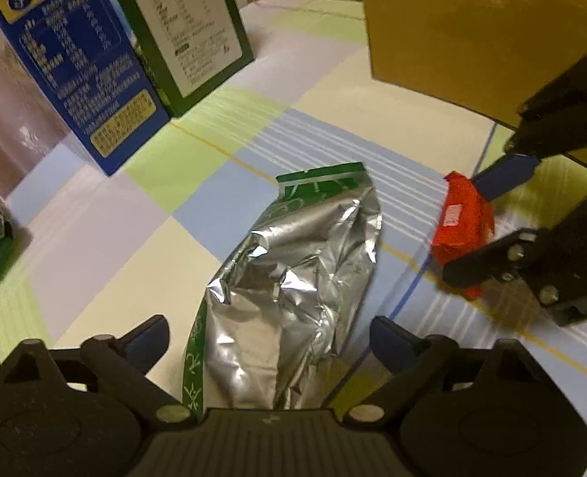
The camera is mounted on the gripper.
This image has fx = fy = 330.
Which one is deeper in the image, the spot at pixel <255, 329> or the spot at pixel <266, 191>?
The spot at pixel <266, 191> is further away.
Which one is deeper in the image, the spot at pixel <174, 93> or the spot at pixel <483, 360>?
The spot at pixel <174, 93> is further away.
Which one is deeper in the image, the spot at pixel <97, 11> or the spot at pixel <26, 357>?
The spot at pixel <97, 11> is further away.
